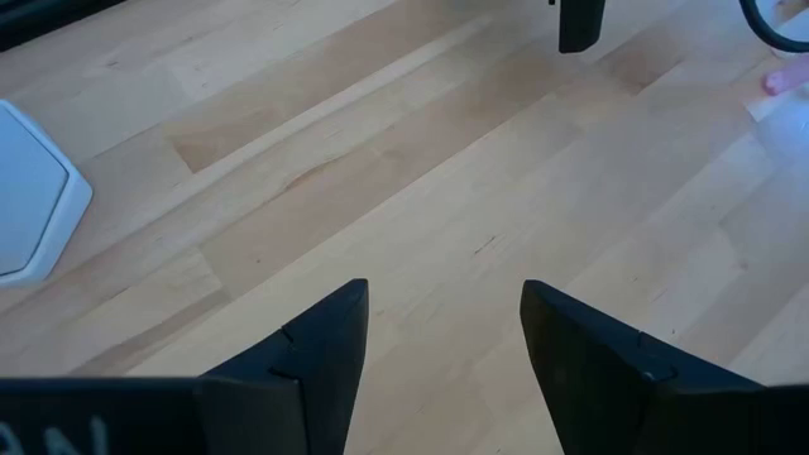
For the fingertips to be even with the white hexagonal pot @ (27, 190), the arm must advance 14.0 cm.
Relative to my fingers, the white hexagonal pot @ (27, 190) is on my left.
